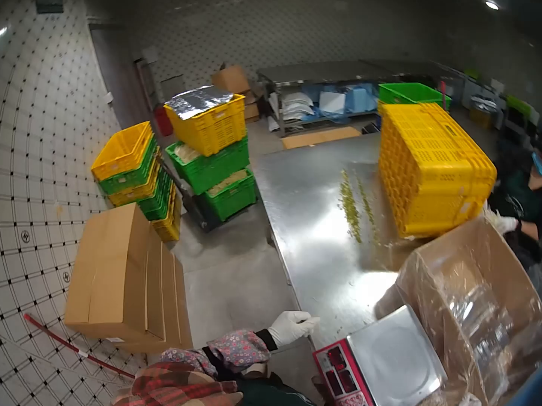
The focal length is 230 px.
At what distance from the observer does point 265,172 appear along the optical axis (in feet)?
3.975

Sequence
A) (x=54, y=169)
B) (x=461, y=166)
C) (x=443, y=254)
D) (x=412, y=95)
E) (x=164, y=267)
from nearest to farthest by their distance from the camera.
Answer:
(x=461, y=166) → (x=443, y=254) → (x=54, y=169) → (x=164, y=267) → (x=412, y=95)

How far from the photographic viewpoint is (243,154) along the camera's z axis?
1.792 meters

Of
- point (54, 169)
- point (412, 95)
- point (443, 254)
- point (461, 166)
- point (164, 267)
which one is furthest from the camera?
point (412, 95)

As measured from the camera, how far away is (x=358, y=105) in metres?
3.159

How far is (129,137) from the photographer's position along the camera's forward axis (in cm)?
168.1

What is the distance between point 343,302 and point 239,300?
1.006m

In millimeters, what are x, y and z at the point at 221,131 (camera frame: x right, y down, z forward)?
(-322, -463, 1423)

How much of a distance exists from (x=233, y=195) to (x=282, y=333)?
1426 millimetres

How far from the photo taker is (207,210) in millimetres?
1799

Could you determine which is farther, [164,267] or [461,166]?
[164,267]

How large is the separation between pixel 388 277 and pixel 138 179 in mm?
1620

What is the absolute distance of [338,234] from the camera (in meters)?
0.888

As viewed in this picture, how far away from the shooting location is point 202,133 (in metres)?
1.328

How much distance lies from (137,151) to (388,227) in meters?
1.597

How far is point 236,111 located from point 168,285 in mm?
1225

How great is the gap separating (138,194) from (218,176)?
635 mm

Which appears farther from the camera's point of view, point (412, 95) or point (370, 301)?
point (412, 95)

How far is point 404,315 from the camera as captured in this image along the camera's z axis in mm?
513

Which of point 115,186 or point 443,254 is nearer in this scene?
point 443,254

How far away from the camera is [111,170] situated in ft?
4.356

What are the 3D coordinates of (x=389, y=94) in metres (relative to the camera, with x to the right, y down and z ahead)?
(0.926, -0.832, 1.472)

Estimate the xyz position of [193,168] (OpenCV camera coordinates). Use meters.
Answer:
(-0.529, -0.233, 1.503)
